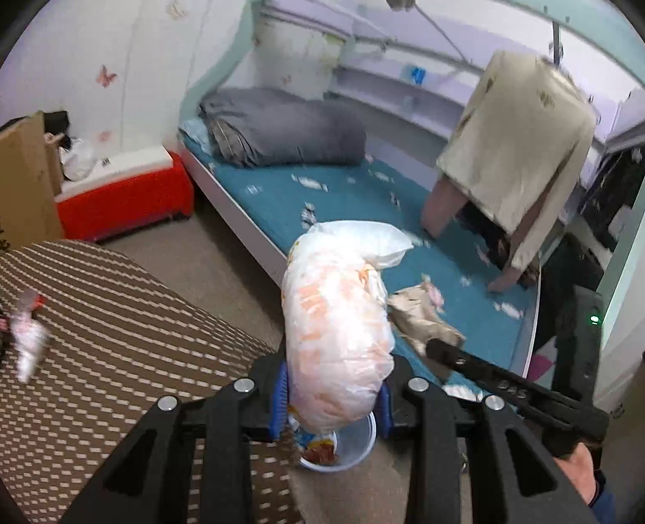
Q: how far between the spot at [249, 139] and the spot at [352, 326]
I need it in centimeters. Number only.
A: 113.0
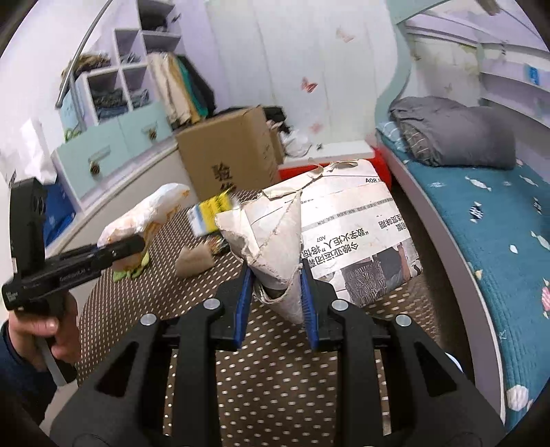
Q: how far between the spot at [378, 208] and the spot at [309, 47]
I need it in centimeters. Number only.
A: 162.5
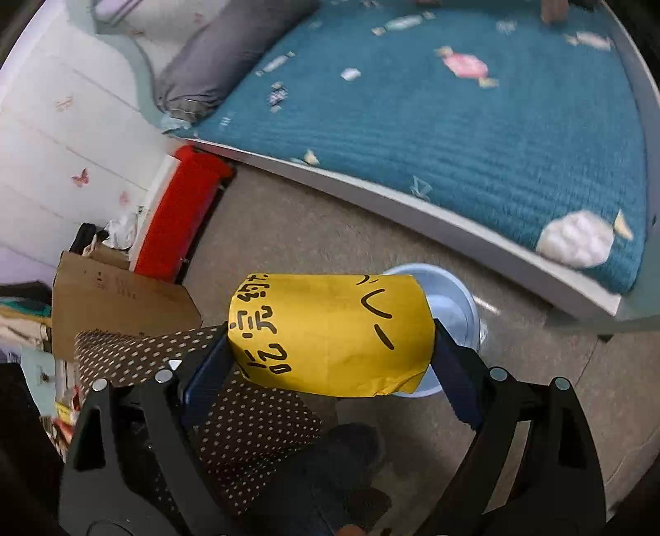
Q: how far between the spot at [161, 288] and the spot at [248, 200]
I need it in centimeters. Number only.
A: 70.9
